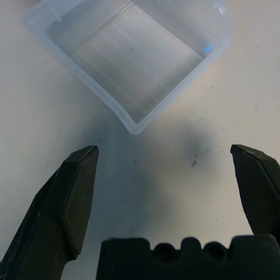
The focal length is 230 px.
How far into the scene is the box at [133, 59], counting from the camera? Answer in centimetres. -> 20.5 centimeters.
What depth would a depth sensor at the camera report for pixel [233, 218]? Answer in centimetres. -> 16.0 centimeters.
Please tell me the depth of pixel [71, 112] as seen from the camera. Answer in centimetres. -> 19.4 centimeters.
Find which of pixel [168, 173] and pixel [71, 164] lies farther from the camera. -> Pixel [168, 173].
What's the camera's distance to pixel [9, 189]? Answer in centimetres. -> 17.9 centimeters.
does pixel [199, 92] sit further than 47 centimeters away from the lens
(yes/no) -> No.
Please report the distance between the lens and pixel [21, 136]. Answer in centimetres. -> 19.1 centimeters.
